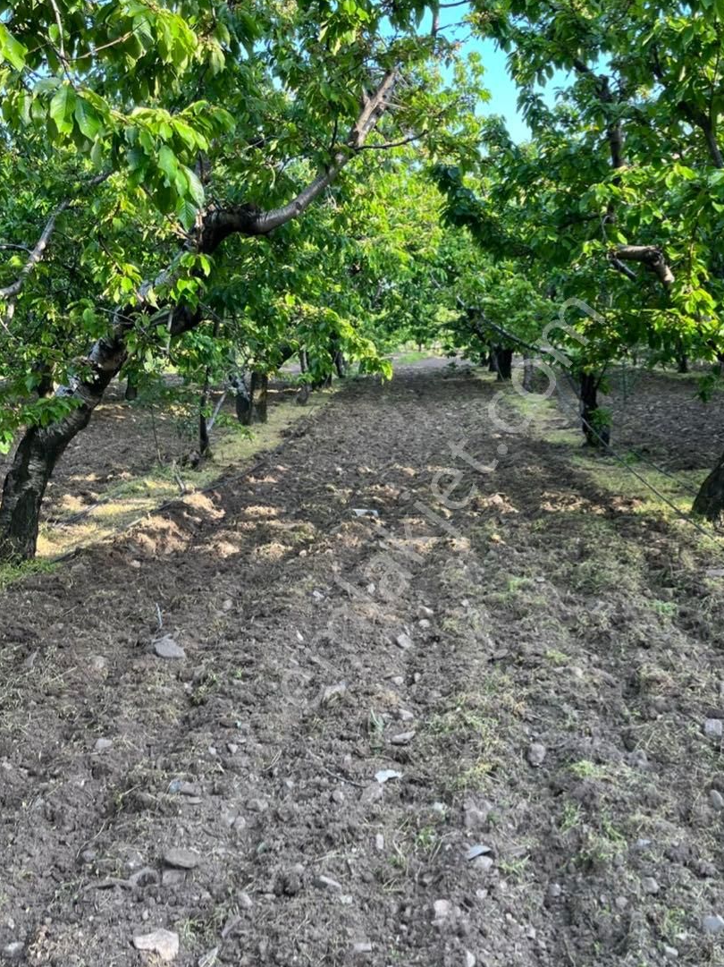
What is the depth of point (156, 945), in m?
2.570
